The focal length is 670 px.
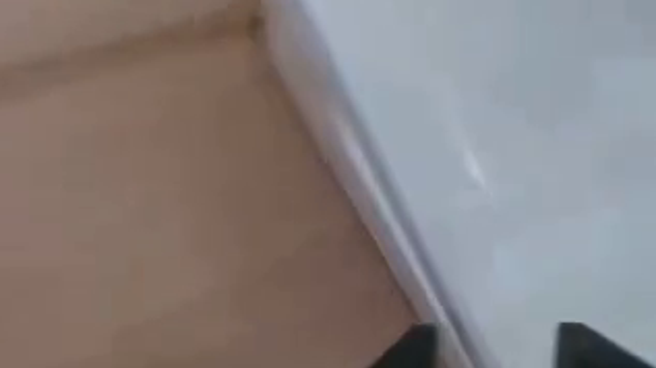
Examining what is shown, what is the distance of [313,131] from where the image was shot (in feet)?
0.460

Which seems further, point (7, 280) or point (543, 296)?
point (543, 296)

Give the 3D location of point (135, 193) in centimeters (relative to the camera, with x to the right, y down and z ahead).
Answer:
(-3.2, 0.2, 11.9)

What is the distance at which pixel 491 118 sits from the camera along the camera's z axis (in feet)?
0.543

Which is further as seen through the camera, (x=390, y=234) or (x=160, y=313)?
(x=390, y=234)

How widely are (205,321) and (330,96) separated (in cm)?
5.3

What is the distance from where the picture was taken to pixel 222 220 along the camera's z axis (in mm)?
125

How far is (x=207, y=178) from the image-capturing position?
0.126m

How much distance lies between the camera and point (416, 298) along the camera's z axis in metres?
0.145

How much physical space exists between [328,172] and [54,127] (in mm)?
51

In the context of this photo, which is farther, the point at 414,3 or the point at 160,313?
the point at 414,3

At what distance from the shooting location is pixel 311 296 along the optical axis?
0.131 meters

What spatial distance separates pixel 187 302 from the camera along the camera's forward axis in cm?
11.9

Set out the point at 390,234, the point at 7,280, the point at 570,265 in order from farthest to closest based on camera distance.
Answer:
1. the point at 570,265
2. the point at 390,234
3. the point at 7,280

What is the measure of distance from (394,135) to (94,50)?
0.063 meters

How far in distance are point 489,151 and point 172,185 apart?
0.079 m

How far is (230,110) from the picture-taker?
0.131 meters

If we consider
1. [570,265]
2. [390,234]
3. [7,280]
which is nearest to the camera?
[7,280]

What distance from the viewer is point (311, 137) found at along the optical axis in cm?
14.0

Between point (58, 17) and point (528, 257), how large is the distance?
4.45 inches

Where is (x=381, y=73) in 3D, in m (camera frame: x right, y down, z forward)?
(0.013, -0.025, 0.153)

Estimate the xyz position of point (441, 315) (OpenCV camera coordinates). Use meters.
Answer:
(0.025, 0.029, 0.146)

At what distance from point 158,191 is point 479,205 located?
7.6 centimetres
